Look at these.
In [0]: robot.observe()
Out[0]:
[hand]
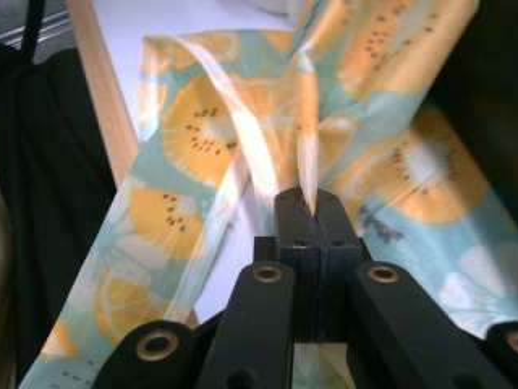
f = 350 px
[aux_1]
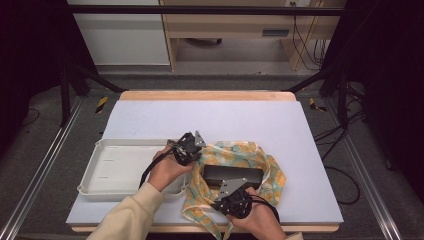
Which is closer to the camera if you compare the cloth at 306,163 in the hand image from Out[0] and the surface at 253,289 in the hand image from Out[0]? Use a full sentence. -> For the cloth at 306,163 in the hand image from Out[0] versus the surface at 253,289 in the hand image from Out[0], closer to the camera is the surface at 253,289 in the hand image from Out[0].
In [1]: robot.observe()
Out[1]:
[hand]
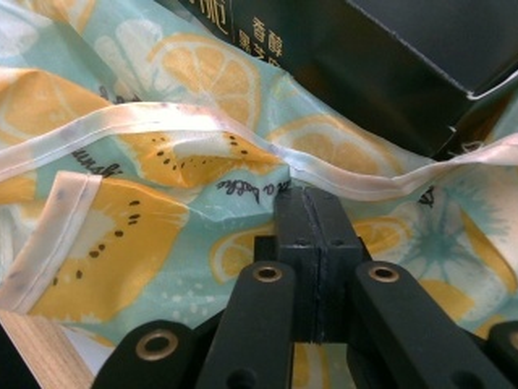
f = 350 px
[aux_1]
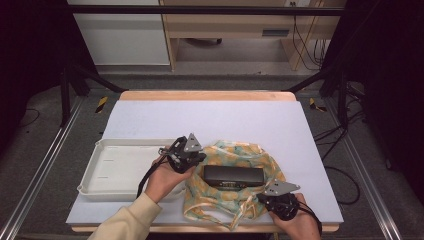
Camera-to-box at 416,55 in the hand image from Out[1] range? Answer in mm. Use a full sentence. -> Relative to the camera, the box at 416,55 in the hand image from Out[1] sits at a depth of 79 millimeters.
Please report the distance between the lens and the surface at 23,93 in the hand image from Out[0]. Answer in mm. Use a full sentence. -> The estimated depth of the surface at 23,93 in the hand image from Out[0] from the camera is 263 millimeters.
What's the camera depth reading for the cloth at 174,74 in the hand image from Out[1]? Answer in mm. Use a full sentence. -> Along the camera's viewing axis, the cloth at 174,74 in the hand image from Out[1] is 128 millimeters out.
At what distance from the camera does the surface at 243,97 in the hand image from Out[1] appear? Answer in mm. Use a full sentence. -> The camera sees the surface at 243,97 in the hand image from Out[1] at a depth of 117 millimeters.
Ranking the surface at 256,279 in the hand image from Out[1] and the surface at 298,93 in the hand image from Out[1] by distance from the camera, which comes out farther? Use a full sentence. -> Between the surface at 256,279 in the hand image from Out[1] and the surface at 298,93 in the hand image from Out[1], the greater distance from the camera belongs to the surface at 298,93 in the hand image from Out[1].
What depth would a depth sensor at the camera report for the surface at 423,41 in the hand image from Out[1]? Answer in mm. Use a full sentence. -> The depth of the surface at 423,41 in the hand image from Out[1] is 79 millimeters.
